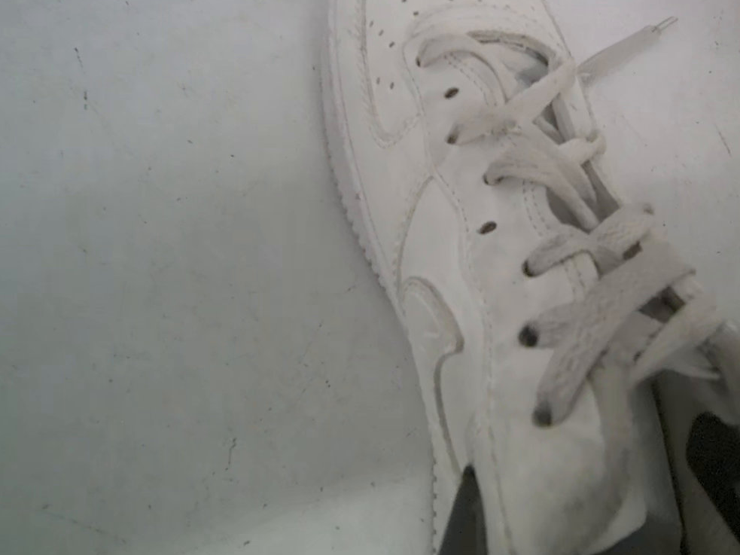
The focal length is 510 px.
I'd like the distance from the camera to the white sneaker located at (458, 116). About 12.4 cm
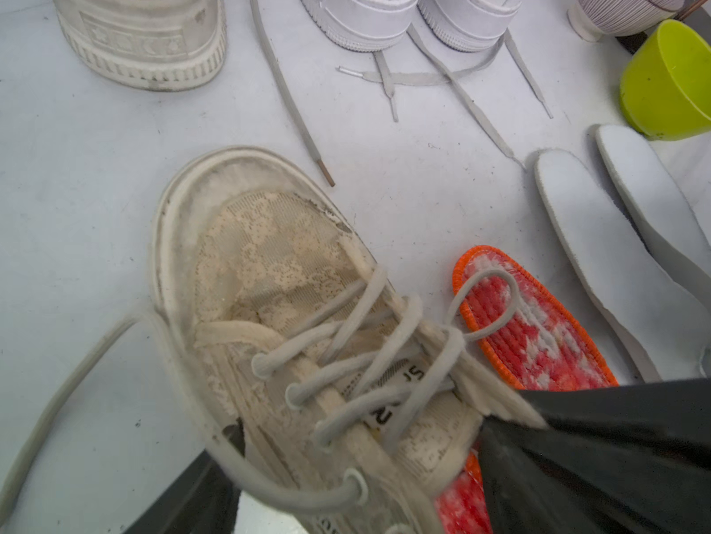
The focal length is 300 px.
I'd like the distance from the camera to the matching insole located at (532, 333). About 19.8 cm
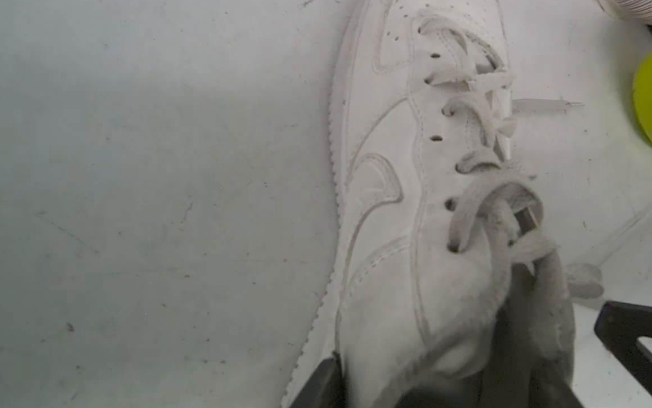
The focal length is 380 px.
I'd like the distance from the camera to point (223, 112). About 18.1 cm
